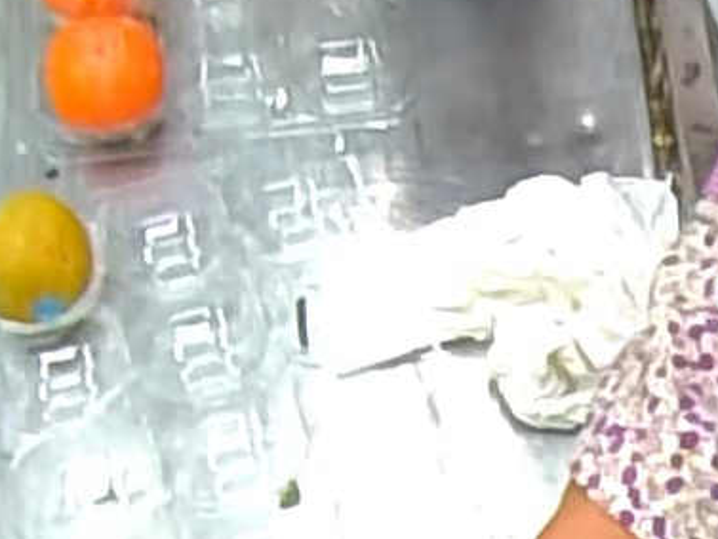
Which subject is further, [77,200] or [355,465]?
[77,200]

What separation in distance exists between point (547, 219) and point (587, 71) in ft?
0.364

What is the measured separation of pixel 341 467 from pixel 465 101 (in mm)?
198

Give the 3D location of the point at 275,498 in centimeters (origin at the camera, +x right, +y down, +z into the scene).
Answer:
(-3.2, 8.7, 51.5)

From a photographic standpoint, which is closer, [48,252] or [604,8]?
[48,252]

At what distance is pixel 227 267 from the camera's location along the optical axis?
56.3 centimetres

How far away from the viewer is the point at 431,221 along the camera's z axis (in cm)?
60.4

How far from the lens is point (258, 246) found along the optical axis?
56.8 centimetres

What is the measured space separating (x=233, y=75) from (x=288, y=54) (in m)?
0.028

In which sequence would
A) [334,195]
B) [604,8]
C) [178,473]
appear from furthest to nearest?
[604,8] > [334,195] > [178,473]

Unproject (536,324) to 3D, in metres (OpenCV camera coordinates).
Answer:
(0.070, 0.022, 0.538)

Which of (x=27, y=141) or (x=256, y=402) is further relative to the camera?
(x=27, y=141)

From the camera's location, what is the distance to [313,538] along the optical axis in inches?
20.12

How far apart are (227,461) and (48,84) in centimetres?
21.1

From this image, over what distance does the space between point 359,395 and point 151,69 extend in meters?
0.178

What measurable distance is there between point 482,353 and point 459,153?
0.111 metres

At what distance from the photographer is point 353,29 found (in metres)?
0.667

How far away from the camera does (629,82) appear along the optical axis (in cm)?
65.3

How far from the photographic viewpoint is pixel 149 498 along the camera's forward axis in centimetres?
51.5

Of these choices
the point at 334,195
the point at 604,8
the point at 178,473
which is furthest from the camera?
the point at 604,8

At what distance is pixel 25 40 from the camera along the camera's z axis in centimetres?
65.6

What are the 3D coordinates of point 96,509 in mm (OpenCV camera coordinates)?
(-99, 91, 515)

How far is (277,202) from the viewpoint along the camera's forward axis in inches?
23.80
